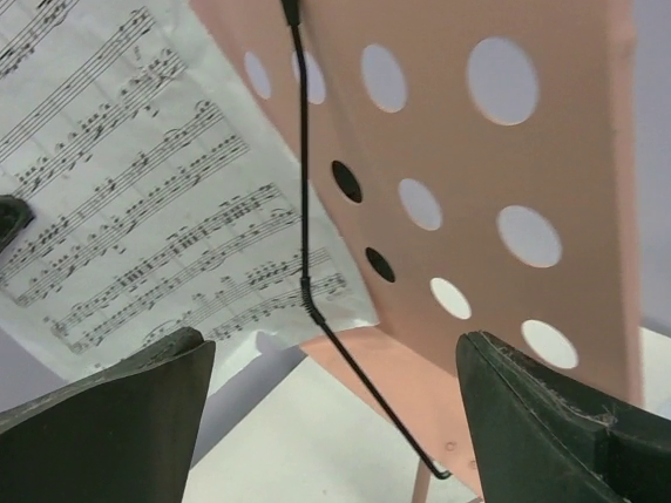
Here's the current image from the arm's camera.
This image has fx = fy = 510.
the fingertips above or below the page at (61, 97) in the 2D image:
Below.
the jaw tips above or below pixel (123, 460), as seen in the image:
Above.
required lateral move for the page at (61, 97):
Left.
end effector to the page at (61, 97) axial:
0.12 m.
